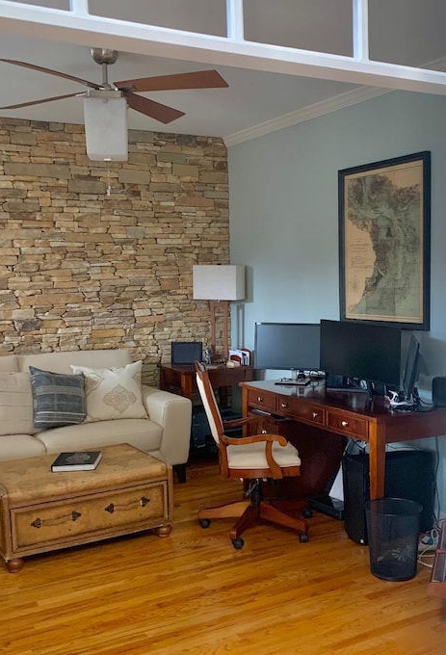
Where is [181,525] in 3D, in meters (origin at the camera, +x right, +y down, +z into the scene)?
(-0.25, 1.19, 4.19)

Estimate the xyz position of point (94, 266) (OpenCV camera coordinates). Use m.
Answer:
(-1.02, -0.49, 5.51)

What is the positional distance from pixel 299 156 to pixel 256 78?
105 centimetres

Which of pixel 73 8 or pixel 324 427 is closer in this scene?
pixel 73 8

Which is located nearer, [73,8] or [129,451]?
[73,8]

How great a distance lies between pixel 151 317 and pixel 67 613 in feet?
9.73

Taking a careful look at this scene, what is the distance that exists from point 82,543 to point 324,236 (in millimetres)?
2571

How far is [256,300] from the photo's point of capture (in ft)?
18.9

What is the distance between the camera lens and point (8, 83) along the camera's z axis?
4.18 metres

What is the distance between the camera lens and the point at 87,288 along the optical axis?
5.49m

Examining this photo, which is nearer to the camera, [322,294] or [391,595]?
[391,595]

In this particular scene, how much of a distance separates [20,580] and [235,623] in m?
1.17

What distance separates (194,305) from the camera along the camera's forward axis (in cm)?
598

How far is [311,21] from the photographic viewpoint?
3.25 metres

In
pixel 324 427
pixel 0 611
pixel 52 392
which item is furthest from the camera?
pixel 52 392

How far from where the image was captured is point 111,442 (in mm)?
4657

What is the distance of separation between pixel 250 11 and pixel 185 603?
271cm

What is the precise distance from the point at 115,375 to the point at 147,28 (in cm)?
361

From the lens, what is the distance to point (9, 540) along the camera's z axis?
358cm

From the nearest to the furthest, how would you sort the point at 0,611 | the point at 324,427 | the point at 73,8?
the point at 73,8 → the point at 0,611 → the point at 324,427

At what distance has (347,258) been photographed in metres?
4.61

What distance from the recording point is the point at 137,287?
18.7 feet

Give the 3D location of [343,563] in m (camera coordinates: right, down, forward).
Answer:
(0.62, 1.22, 3.63)
